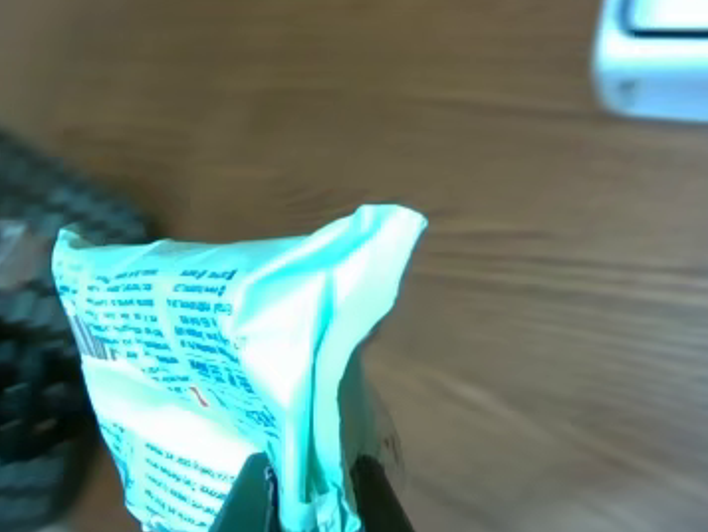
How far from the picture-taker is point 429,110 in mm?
537

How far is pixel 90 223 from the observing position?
55.3 cm

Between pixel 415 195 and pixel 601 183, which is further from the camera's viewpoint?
pixel 415 195

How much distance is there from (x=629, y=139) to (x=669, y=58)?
7.2cm

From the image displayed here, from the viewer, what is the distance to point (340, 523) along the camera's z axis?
0.272ft

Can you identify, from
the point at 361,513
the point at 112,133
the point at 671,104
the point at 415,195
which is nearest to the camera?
the point at 361,513

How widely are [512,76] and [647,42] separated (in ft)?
0.42

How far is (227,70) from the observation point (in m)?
0.68

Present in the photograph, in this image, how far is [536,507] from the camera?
16.13 inches

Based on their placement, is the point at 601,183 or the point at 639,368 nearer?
the point at 639,368

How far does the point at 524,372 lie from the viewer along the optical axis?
1.437 feet

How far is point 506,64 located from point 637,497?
1.058 ft

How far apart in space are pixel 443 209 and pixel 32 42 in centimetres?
66.8

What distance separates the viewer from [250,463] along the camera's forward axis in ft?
0.29

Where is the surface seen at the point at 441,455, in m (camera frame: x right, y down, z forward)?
(0.059, 0.130, 0.449)

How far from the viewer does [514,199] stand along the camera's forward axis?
1.565 ft

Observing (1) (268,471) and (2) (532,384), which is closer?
(1) (268,471)

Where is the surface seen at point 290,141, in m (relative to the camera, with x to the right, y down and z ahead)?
(-0.060, -0.117, 0.604)

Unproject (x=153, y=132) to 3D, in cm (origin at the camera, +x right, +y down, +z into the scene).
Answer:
(-22.8, -15.3, 71.7)

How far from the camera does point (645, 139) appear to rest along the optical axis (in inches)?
17.43

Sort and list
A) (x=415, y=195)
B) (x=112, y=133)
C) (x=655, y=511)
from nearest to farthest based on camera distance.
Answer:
(x=655, y=511) → (x=415, y=195) → (x=112, y=133)

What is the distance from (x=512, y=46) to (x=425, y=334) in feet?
0.78

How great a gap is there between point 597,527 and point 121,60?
726mm
